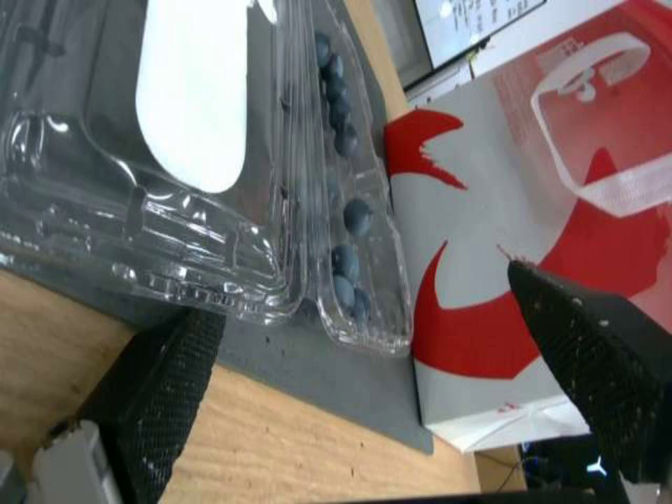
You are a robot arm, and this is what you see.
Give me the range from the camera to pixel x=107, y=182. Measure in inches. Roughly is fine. Approximately 3 inches.
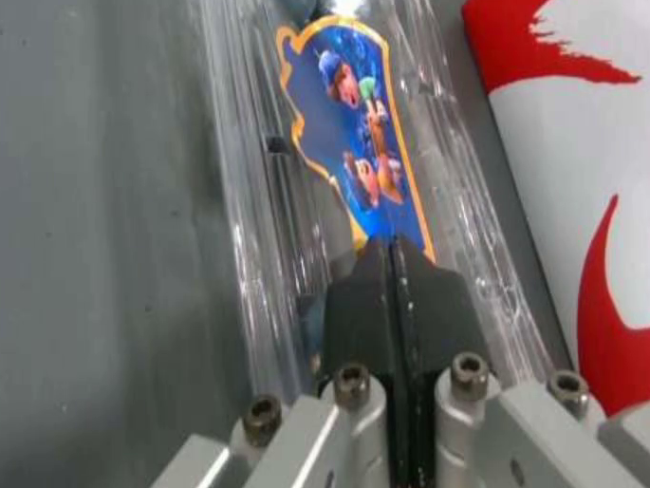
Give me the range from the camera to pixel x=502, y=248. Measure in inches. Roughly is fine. Approximately 10 inches.
